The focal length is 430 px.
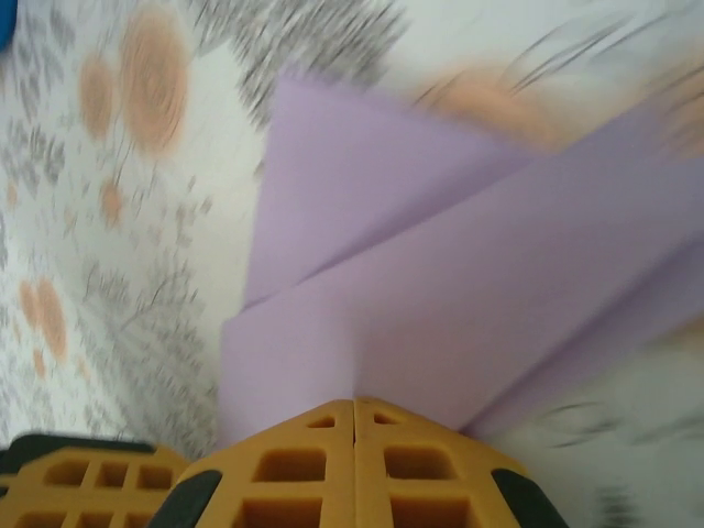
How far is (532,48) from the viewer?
0.203 feet

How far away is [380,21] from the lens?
7.7 centimetres

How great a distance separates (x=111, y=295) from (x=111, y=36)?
97 mm

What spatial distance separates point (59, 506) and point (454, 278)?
11.7 centimetres

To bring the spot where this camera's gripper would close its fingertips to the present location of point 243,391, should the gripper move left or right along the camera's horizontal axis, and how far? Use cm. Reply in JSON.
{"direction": "left", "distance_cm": 3.1}

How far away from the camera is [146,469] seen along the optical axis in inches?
5.23

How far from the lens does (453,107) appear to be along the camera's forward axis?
0.071 meters

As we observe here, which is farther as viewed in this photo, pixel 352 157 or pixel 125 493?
pixel 125 493

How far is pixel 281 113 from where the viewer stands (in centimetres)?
9.5

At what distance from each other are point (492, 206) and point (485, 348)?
0.92 inches

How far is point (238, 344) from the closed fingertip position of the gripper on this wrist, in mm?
42

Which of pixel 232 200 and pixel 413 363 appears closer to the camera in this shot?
pixel 413 363

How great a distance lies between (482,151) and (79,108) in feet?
0.549

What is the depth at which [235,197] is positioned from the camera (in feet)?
0.369

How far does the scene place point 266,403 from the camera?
0.113 m

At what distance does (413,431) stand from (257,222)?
60 mm

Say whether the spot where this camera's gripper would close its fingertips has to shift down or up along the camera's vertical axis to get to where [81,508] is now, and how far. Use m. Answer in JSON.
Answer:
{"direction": "down", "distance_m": 0.030}

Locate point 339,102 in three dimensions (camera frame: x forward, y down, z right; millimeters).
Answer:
(83, -31, -3)

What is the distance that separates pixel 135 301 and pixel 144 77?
0.080 meters

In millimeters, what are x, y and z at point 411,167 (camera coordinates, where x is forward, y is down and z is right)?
(74, -16, 10)

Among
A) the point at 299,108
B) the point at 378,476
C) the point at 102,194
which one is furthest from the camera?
the point at 102,194

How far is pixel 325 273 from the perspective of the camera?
9.1 centimetres

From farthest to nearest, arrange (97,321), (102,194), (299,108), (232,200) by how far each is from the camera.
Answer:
(97,321) → (102,194) → (232,200) → (299,108)

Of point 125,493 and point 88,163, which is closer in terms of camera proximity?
point 125,493

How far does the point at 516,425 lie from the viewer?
0.073m

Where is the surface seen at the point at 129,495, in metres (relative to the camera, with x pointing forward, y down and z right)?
(0.121, 0.065, -0.063)

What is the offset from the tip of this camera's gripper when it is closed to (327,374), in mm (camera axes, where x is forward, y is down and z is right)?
(2, -10, -6)
